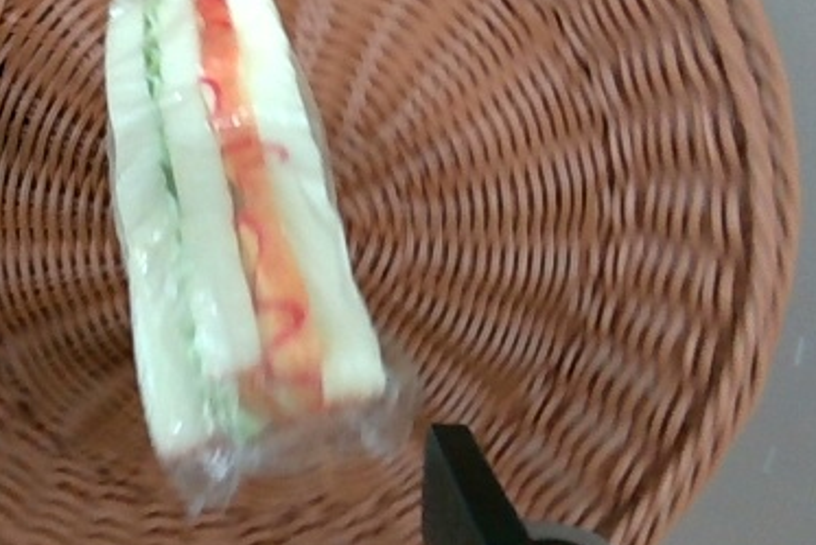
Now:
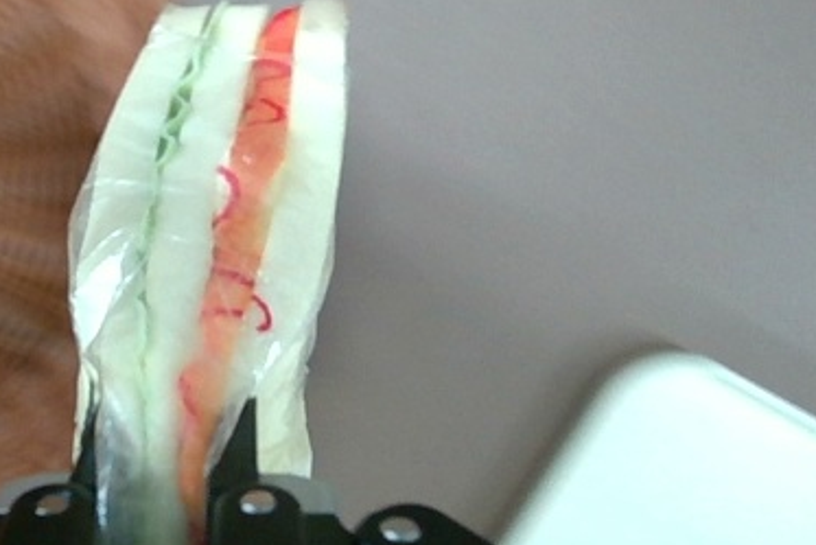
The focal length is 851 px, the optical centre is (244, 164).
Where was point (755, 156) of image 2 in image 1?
out of view
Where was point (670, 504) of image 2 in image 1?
out of view
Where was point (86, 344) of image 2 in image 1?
moved
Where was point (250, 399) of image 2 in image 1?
moved
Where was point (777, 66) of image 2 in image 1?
out of view
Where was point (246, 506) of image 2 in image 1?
on the gripper
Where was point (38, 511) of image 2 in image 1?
on the gripper
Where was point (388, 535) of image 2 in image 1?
on the gripper
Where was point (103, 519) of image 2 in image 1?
on the gripper
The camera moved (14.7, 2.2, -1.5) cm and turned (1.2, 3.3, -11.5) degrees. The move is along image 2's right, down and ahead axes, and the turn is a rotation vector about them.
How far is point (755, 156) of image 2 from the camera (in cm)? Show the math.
Same point in image 1: out of view, so can't triangulate
Depth by eye ≈ 31.2 cm
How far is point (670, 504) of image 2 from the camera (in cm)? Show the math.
Same point in image 1: out of view, so can't triangulate
Depth by eye ≈ 33.2 cm
